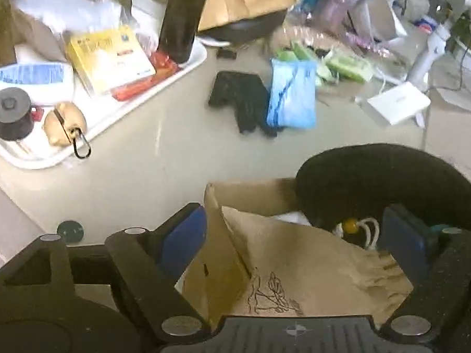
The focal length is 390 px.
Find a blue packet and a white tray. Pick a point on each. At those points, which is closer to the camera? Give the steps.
Blue packet: at (291, 93), depth ≈ 62.0 cm
White tray: at (33, 152), depth ≈ 38.2 cm
Comparison: 38.2 < 62.0
Closer to the camera: white tray
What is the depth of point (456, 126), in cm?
149.8
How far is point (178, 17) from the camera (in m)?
0.58
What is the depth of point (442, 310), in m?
0.06
